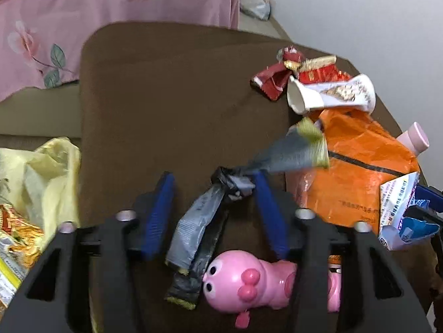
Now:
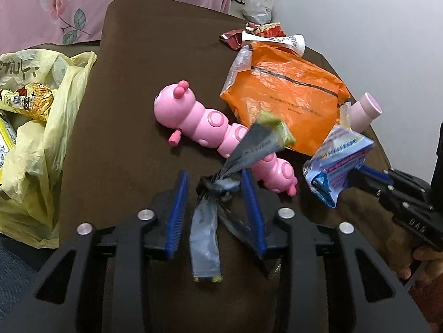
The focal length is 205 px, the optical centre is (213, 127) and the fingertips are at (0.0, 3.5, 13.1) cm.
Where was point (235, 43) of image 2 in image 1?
[273, 89]
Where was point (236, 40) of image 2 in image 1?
[274, 83]
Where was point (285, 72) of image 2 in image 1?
[358, 153]
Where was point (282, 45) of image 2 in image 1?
[355, 107]
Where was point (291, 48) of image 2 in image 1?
[365, 109]
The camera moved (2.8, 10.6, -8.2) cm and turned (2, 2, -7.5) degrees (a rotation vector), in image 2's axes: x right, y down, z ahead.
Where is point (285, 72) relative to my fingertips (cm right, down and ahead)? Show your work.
In image 1: (358, 153)
Lens distortion: too large to triangulate
Estimated depth ≈ 21.6 cm
Right of the camera ≈ 8.2 cm
Down from the camera ≈ -6.2 cm
From the fingertips = (right, down, depth) - fingertips = (8.2, -6.2, 21.6) - (0.0, 3.5, 13.1) = (8.2, -9.7, 8.5) cm
If I closed now, would that point be between the fingertips? no
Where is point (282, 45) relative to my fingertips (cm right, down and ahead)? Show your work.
In image 1: (355, 107)
Lens distortion: too large to triangulate
Estimated depth ≈ 22.6 cm
Right of the camera ≈ 8.4 cm
Down from the camera ≈ -10.0 cm
From the fingertips = (right, down, depth) - fingertips = (8.4, -10.0, 22.6) - (0.0, 3.5, 13.1) = (8.4, -13.5, 9.5) cm
If I closed now, would that point be between the fingertips? no
